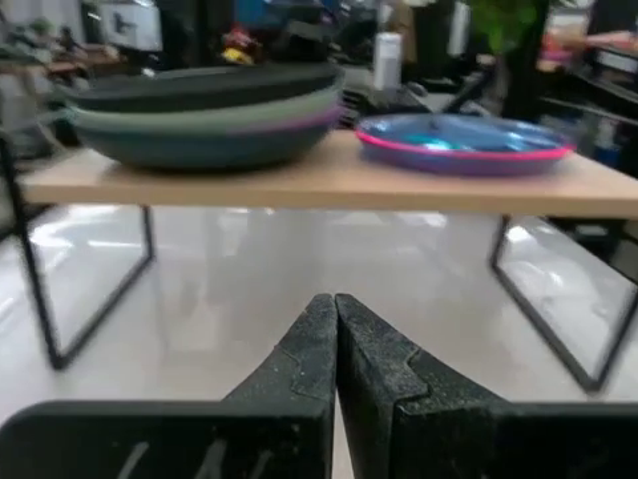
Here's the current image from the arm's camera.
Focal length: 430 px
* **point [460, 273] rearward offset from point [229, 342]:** 5.0 inches.
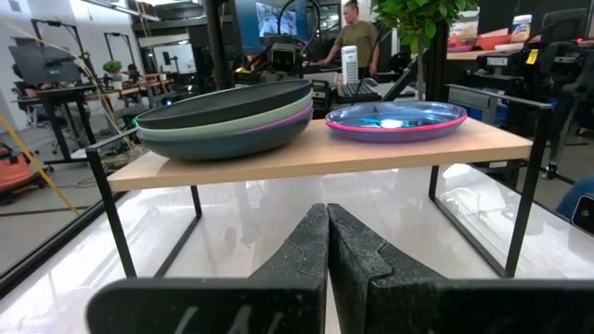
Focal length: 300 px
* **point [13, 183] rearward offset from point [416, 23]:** 92.5 inches.
